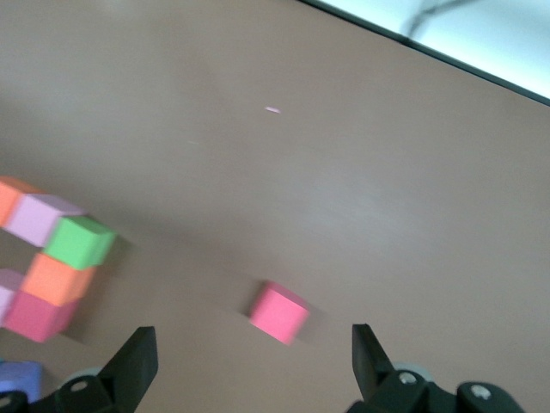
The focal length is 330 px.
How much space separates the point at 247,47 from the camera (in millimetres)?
543

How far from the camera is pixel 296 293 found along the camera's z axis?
54.5 cm

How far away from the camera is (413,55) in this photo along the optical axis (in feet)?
1.79

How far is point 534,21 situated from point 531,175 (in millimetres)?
234

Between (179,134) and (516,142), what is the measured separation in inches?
21.96

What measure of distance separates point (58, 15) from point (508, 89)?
754 mm

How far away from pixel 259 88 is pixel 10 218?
1.384ft

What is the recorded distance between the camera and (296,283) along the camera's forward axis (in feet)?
1.79

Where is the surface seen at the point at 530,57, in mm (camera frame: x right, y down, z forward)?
(406, -241, 528)

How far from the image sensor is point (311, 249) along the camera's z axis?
1.790ft

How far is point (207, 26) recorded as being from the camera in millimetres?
543

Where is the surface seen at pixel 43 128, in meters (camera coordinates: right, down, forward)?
(-0.386, -0.131, 0.543)

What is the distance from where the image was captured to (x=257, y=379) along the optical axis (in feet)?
1.79

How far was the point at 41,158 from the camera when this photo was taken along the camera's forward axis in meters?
0.54
